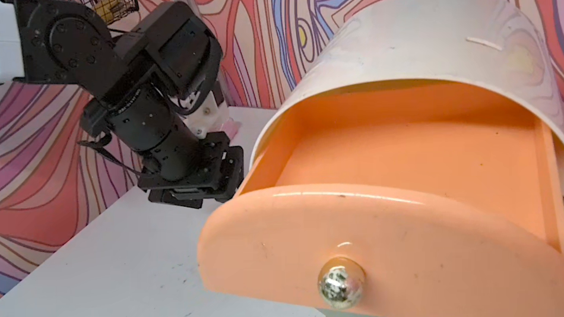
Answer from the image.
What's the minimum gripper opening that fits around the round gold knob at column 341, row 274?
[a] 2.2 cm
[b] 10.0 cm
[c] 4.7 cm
[a] 2.2 cm
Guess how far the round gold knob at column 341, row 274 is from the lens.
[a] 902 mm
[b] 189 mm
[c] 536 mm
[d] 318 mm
[b] 189 mm
